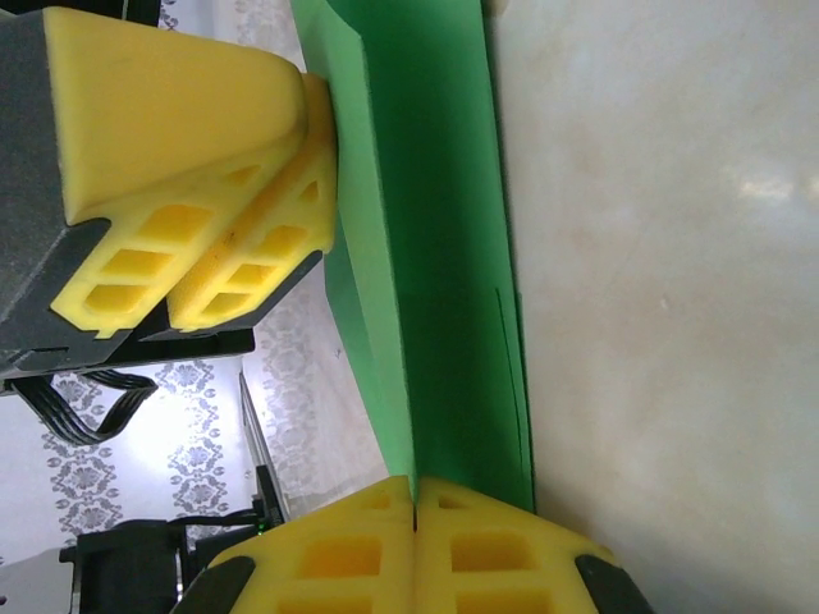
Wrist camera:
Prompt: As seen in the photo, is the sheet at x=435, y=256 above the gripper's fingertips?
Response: Yes.

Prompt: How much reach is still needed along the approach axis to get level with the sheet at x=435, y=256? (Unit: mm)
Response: It's 18 mm.

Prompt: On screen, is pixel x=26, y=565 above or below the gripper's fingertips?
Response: In the picture, pixel x=26, y=565 is below the gripper's fingertips.

